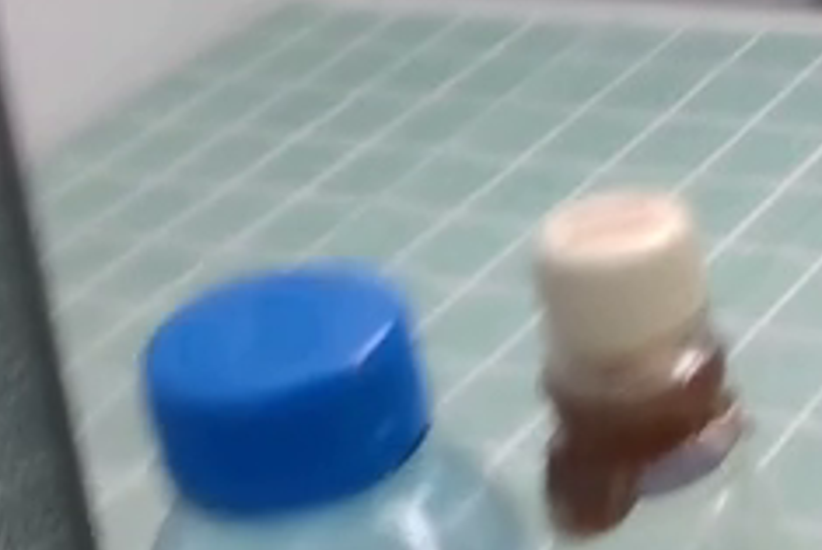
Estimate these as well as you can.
<question>Tell me the width of the cap at <285, 383> in the real world. Round it.</question>
<answer>4 cm</answer>
<question>Give me the range from the camera to the cap at <285, 383>. Round it.</question>
<answer>29 cm</answer>
